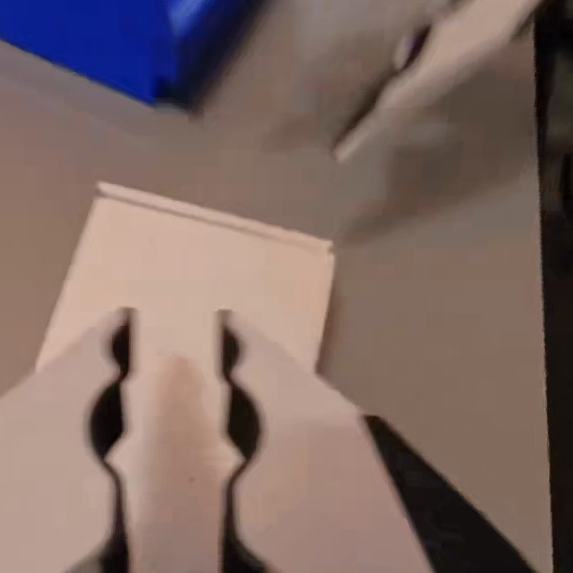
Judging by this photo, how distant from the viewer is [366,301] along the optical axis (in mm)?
290

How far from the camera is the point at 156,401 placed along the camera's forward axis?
0.183m

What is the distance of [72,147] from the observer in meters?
0.296

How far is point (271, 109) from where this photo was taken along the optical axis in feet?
1.117

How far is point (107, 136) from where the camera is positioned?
305 mm
